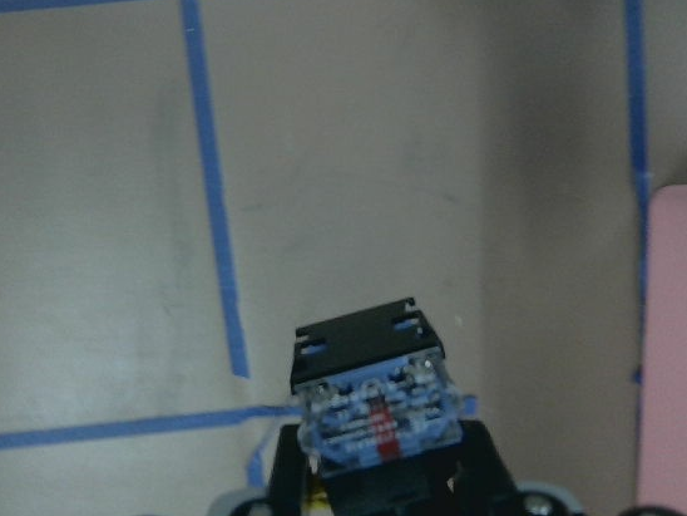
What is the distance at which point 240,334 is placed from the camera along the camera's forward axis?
1.080 feet

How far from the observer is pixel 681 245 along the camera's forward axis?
298 millimetres

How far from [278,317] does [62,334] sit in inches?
4.79

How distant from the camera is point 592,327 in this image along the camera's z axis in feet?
1.110

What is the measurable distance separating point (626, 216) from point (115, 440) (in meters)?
0.318

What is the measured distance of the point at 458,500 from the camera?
14.1 cm

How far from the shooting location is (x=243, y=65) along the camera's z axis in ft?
0.998

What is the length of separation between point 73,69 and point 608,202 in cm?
29.8

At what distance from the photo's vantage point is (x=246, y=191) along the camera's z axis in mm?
315

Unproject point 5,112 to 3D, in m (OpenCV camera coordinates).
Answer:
(-0.178, -0.077, 0.302)

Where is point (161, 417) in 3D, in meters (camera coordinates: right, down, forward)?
(-0.105, 0.092, 0.336)

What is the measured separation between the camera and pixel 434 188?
0.320 meters

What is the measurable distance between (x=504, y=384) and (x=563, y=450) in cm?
5.6

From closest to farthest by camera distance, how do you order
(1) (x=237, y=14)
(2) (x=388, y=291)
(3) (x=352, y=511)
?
(3) (x=352, y=511), (1) (x=237, y=14), (2) (x=388, y=291)

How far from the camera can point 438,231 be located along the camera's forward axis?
0.324 m

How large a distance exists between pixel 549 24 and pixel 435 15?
6.1 cm

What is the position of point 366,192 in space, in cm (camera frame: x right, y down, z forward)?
(1.3, -3.6, 31.9)

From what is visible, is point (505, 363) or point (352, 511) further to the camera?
point (505, 363)

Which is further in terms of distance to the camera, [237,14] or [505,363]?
[505,363]

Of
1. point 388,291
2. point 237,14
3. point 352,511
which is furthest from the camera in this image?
point 388,291

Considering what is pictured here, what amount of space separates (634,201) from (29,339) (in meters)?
0.347

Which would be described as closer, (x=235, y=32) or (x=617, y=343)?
(x=235, y=32)

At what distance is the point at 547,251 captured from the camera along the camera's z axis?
329mm
